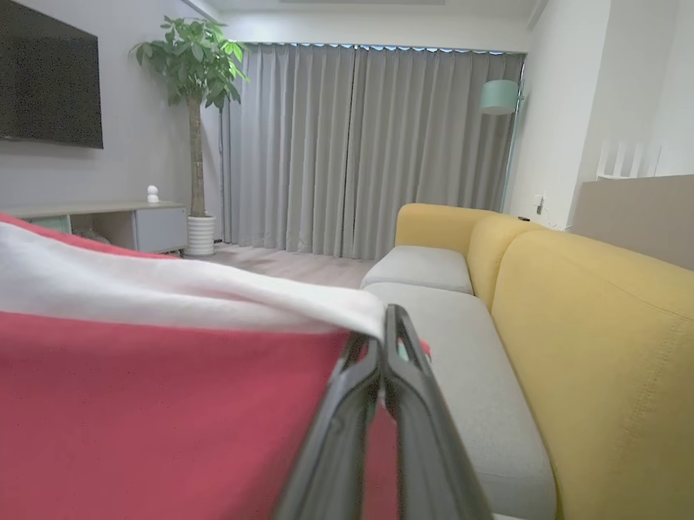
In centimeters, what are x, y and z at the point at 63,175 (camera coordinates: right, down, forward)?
(-182.9, -54.0, 246.0)

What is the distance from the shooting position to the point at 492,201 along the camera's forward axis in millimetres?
3508

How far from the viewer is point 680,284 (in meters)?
0.508

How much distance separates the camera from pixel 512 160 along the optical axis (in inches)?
125.58

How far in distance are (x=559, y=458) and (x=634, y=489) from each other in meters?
0.149

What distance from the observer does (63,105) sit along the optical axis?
2334 mm

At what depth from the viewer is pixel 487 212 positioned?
2744 millimetres

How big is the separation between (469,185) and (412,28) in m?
1.522

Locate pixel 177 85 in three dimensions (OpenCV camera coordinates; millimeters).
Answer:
(-1404, -1449, 3185)

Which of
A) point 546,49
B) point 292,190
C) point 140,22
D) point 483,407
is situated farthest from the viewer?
point 292,190

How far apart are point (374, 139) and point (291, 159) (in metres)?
0.905

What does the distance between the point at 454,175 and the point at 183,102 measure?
2.594 metres

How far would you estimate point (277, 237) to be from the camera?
4112 mm

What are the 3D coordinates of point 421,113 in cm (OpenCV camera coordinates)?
(72.7, -142.4, 353.6)

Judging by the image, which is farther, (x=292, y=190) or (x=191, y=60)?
(x=292, y=190)

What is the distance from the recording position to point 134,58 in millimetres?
2870

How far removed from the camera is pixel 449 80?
3423mm

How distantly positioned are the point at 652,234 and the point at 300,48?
3647mm

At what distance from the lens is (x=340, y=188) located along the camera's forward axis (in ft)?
12.621

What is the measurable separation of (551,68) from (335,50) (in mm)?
2116

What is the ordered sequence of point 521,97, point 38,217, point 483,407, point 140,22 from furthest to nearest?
1. point 521,97
2. point 140,22
3. point 38,217
4. point 483,407

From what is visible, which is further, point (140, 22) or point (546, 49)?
point (140, 22)

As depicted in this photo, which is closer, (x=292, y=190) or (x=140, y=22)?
(x=140, y=22)
